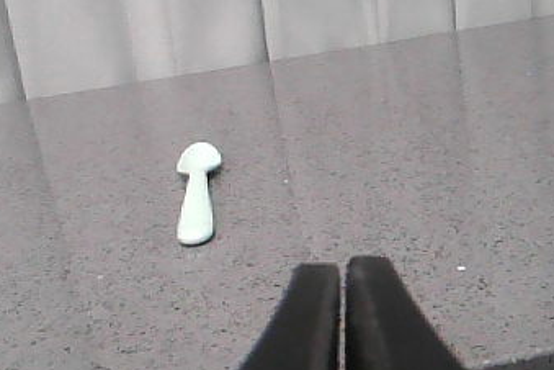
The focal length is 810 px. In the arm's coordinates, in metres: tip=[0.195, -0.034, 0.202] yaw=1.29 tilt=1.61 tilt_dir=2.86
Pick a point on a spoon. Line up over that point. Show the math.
Spoon: pixel (195, 190)
Spot straight below the gripper: below the picture
Gap right in the picture ≈ -0.102 m
Gap up in the picture ≈ 0.395 m
Picture right, in the arm's axes = (cos(yaw), sin(yaw)) = (cos(1.29), sin(1.29)) = (0.277, 0.961)
Picture up, in the arm's axes = (-sin(yaw), cos(yaw)) = (-0.961, 0.277)
Move = gap right × picture right + gap up × picture up = -0.102 × (0.277, 0.961) + 0.395 × (-0.961, 0.277) = (-0.408, 0.011) m
Goal = tip + move = (0.195, -0.034) + (-0.408, 0.011) = (-0.213, -0.023) m
Distance to move = √((-0.408)² + 0.011²) = 0.408 m
Lined up already (within 0.02 m)? 0.408 ≥ 0.02, so no
